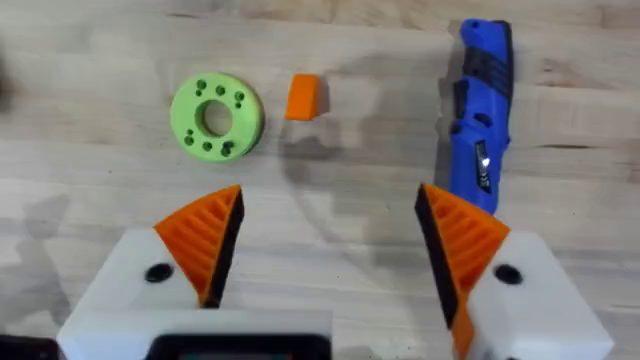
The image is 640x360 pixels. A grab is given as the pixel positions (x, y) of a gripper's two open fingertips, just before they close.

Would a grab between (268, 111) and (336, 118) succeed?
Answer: Yes

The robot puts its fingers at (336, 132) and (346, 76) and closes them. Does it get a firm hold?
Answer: No

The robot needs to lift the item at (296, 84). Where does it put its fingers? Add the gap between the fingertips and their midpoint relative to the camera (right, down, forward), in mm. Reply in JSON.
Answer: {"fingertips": [[278, 95], [326, 96]], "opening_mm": 41, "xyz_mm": [-19, -67, 314]}

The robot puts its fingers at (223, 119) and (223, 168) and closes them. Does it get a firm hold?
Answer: Yes

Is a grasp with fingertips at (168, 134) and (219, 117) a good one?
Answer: Yes

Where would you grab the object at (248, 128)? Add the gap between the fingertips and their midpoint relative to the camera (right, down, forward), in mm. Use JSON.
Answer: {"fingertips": [[209, 63], [219, 113]], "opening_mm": 50, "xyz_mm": [-111, -86, 370]}

